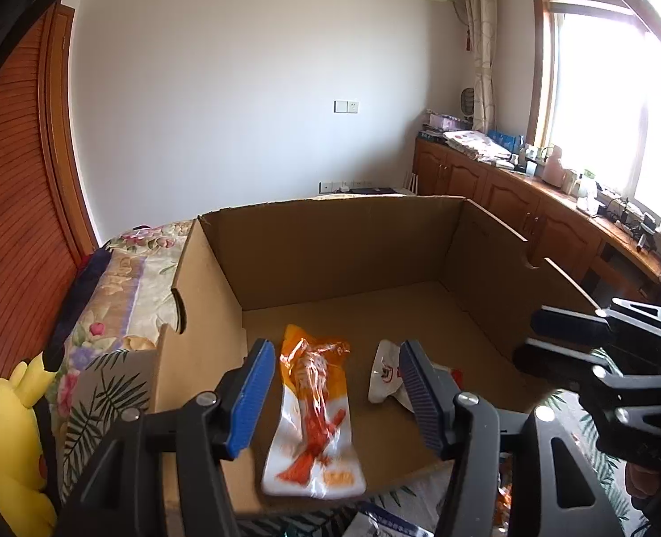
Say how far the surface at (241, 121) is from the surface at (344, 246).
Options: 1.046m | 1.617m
1.617m
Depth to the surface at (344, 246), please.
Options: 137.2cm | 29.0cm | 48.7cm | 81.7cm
29.0cm
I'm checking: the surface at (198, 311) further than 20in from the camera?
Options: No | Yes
No
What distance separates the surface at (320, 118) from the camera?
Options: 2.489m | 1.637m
1.637m
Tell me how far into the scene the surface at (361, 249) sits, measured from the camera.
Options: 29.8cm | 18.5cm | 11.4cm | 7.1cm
29.8cm
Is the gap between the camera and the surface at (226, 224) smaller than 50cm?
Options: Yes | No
Yes
